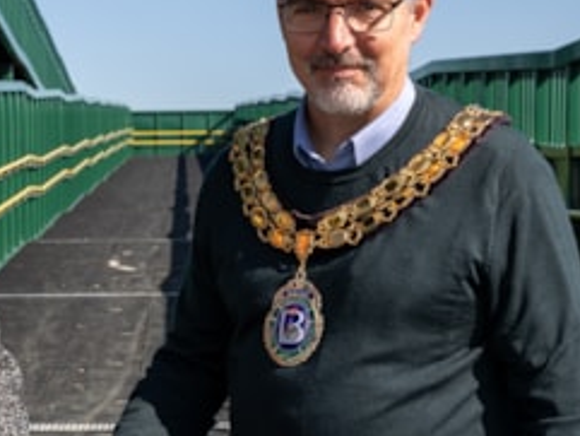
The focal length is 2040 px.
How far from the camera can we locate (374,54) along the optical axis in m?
2.82

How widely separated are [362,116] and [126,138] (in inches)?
2034

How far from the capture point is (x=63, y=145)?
91.5 ft

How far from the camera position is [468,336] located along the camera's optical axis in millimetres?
2834

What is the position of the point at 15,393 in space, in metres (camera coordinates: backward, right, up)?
(-3.13, -0.42, -0.27)

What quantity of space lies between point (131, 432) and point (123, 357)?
29.9ft

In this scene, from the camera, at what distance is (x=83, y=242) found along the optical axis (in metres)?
22.4

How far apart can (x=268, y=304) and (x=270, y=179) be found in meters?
0.20

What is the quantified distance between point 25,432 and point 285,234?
531 mm

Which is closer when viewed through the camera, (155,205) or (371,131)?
(371,131)

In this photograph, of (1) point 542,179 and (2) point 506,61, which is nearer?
(1) point 542,179

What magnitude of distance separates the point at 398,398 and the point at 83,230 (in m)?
22.1

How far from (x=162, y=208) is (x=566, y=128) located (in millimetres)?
17839

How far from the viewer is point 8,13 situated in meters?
33.5

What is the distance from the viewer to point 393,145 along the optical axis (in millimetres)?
2894

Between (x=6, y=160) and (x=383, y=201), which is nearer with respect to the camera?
(x=383, y=201)

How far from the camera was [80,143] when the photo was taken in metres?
32.3

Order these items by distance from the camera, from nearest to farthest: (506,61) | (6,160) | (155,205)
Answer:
1. (506,61)
2. (6,160)
3. (155,205)

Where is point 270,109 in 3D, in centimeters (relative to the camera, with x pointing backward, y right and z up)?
(-3958, -38, 209)

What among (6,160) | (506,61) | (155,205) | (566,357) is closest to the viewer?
(566,357)

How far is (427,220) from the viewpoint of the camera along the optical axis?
2831 mm

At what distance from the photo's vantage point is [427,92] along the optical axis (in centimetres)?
300

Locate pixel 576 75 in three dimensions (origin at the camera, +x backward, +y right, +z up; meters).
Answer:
(-11.47, 1.57, 0.78)
